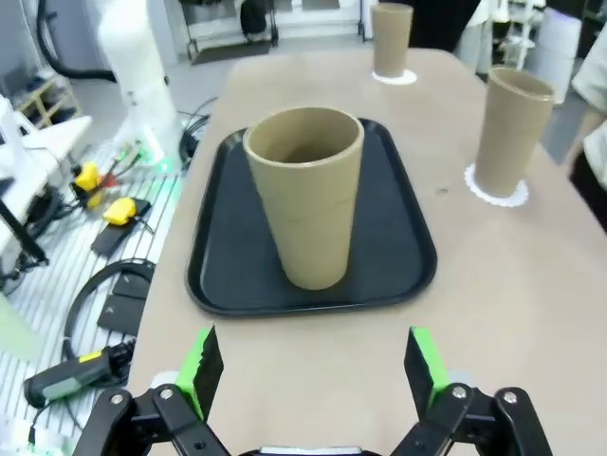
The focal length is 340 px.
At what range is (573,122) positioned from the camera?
83.38 inches

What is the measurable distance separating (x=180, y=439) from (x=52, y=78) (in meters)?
3.409

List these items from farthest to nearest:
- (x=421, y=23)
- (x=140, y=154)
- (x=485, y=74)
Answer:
(x=485, y=74)
(x=421, y=23)
(x=140, y=154)

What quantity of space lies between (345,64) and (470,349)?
0.685m

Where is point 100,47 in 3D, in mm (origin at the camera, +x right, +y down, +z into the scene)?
(-2448, -2264, 3153)

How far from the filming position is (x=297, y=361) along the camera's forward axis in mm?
289

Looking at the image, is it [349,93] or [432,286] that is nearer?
[432,286]

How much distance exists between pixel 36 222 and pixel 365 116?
75.4 cm

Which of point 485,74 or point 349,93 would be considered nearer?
point 349,93

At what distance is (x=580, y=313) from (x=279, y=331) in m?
0.324

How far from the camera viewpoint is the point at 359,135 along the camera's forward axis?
0.231 metres

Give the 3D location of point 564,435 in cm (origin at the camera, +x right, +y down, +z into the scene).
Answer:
(23.0, 17.5, 20.2)

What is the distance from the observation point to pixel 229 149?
518 millimetres

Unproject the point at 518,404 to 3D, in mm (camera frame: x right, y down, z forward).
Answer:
(62, 48, 77)

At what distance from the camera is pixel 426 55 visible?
0.768 m

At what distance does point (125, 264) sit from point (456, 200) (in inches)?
20.99

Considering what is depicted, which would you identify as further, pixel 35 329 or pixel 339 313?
pixel 35 329

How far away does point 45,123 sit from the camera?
2.300 metres

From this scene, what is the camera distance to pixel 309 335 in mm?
305

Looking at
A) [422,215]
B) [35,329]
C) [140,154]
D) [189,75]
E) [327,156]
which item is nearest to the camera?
[327,156]

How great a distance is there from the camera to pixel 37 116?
88.56 inches

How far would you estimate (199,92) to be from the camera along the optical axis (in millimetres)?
2718

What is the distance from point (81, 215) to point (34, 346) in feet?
1.107
